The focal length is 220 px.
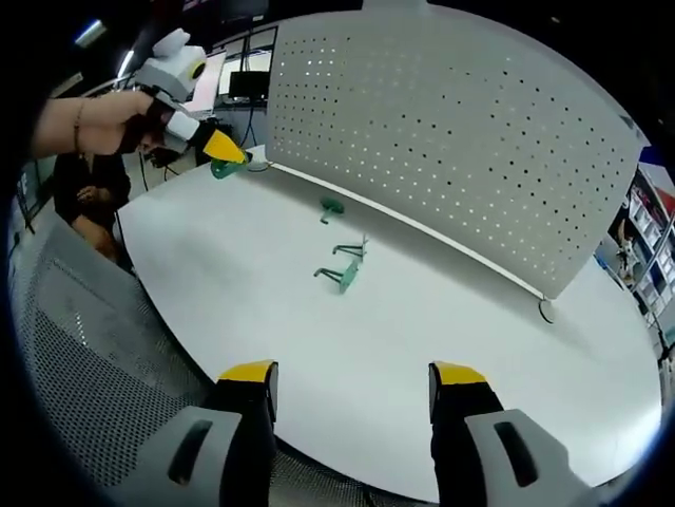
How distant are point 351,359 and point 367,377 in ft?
0.075

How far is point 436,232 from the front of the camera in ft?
1.206

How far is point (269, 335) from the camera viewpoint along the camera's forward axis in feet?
0.643

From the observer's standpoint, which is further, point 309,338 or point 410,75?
point 410,75

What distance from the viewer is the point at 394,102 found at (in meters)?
0.280

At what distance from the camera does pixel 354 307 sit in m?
0.239

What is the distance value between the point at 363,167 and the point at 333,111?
0.397ft

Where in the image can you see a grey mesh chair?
(74, 349)

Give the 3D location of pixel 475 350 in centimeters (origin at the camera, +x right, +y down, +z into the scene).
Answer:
(14.6, 10.7, 21.6)

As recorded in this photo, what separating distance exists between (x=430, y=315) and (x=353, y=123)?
326mm

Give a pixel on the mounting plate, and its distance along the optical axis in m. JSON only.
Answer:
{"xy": [454, 116], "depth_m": 0.248}

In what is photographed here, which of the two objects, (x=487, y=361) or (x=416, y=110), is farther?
(x=416, y=110)

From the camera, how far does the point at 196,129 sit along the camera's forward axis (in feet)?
0.484

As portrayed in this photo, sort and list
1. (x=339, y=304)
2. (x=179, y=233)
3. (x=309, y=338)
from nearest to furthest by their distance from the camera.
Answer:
(x=309, y=338)
(x=339, y=304)
(x=179, y=233)

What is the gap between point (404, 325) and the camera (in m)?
0.230

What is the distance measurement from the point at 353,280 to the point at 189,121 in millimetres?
253

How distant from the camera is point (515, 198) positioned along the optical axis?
25.9cm

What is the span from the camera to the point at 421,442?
0.138 metres

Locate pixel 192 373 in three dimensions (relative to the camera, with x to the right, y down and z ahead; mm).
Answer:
(-148, 108, 150)
